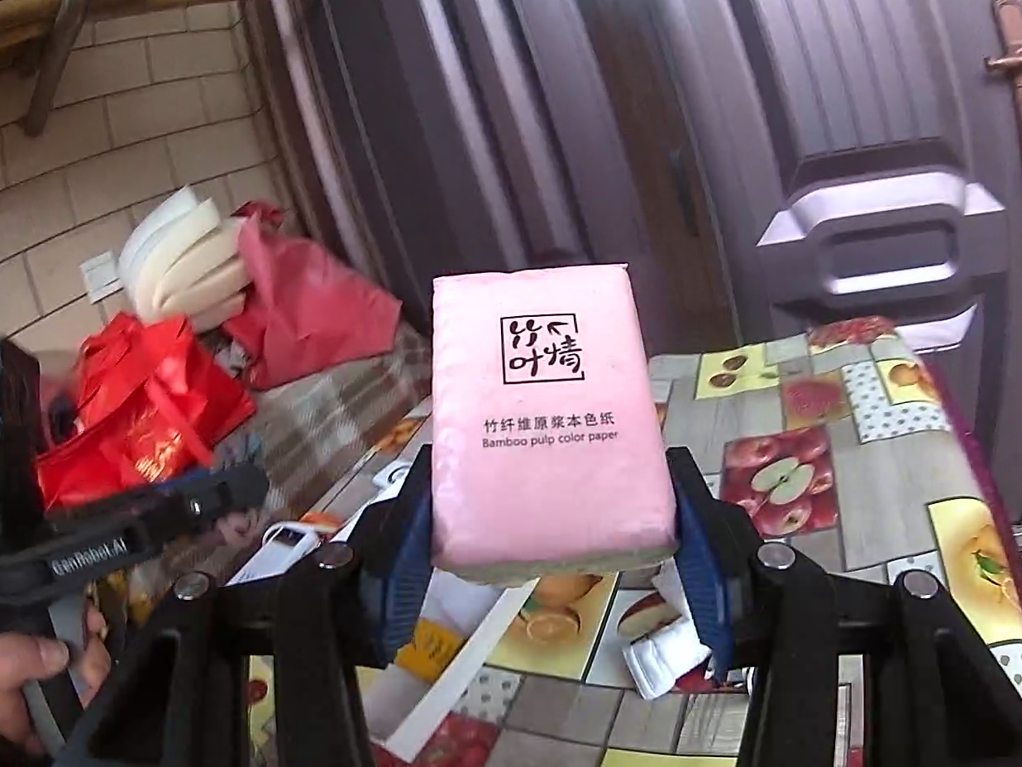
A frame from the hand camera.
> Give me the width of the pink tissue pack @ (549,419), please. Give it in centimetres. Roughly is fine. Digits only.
5
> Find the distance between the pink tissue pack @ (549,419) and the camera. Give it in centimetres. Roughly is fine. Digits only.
10
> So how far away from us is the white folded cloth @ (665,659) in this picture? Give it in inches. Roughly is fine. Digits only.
12
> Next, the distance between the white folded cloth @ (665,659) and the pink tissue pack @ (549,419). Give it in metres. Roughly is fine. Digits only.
0.31
